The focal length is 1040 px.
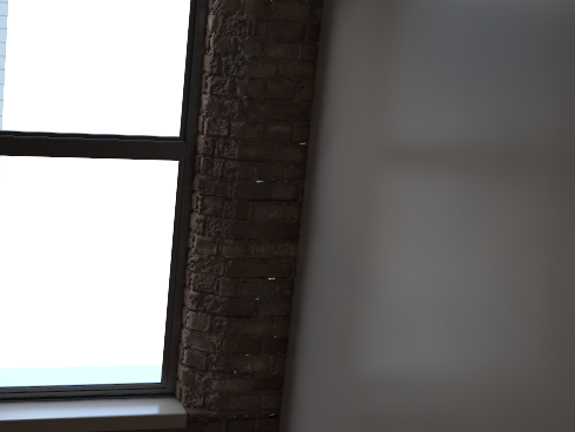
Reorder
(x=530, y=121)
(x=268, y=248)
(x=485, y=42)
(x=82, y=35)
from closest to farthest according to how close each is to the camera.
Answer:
1. (x=530, y=121)
2. (x=485, y=42)
3. (x=82, y=35)
4. (x=268, y=248)

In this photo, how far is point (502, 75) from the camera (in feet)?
8.84

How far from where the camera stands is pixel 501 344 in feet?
8.89

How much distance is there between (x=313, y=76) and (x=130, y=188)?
82cm

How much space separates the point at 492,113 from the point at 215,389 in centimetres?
187

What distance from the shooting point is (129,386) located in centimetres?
418

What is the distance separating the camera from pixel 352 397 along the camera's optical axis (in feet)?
11.8

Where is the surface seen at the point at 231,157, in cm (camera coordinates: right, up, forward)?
(-21, 22, 391)

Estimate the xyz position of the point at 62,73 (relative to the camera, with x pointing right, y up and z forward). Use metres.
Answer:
(-0.83, 0.53, 3.79)

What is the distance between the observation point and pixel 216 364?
4.12 m

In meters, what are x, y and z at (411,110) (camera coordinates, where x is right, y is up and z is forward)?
(0.37, 0.32, 3.18)

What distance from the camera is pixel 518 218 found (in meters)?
2.63

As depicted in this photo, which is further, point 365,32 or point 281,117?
point 281,117

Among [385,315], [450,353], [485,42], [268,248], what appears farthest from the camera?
[268,248]

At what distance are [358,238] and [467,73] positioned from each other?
2.83 ft

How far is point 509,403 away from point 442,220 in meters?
0.56

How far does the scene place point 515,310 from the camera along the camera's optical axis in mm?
2649

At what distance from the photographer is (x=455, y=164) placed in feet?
9.59

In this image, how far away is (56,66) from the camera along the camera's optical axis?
378 cm

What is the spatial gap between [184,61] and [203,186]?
1.58 ft

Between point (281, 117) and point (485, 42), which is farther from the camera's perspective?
point (281, 117)

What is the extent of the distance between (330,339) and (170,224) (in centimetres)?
79

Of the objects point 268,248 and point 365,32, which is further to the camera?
point 268,248
